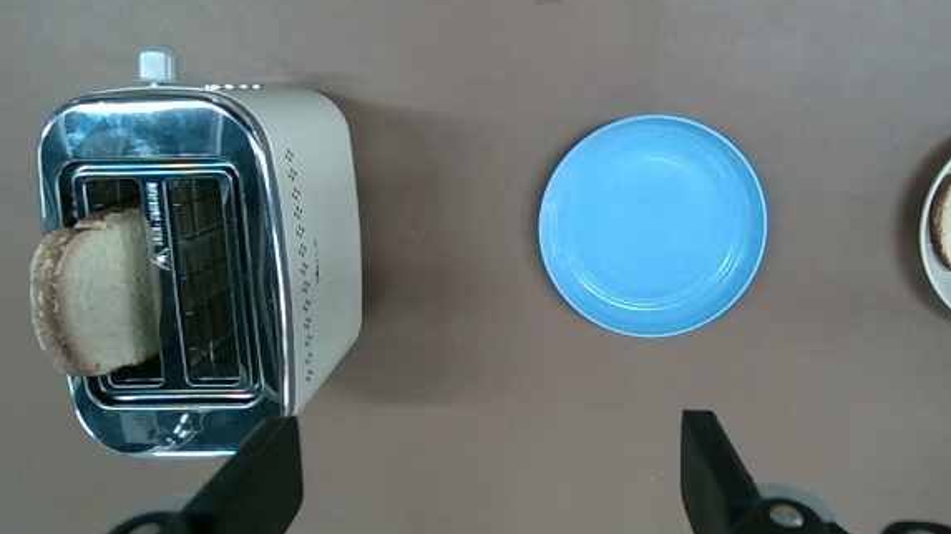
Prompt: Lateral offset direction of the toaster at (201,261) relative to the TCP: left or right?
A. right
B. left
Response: B. left

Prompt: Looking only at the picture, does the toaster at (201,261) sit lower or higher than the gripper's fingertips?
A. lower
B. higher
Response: B. higher

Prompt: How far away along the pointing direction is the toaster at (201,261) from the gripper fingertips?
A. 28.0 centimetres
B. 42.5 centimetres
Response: A. 28.0 centimetres

